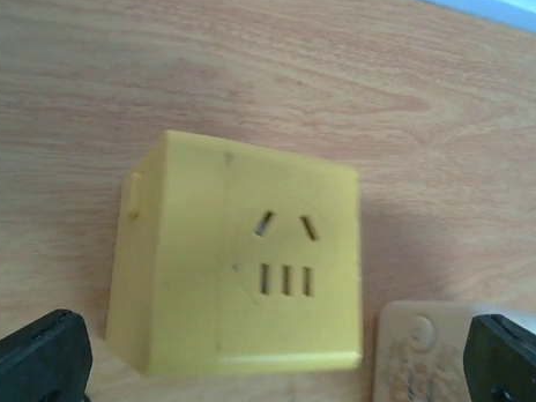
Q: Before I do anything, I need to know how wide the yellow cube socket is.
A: 7.6 centimeters.
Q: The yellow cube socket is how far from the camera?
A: 11.0 centimeters.
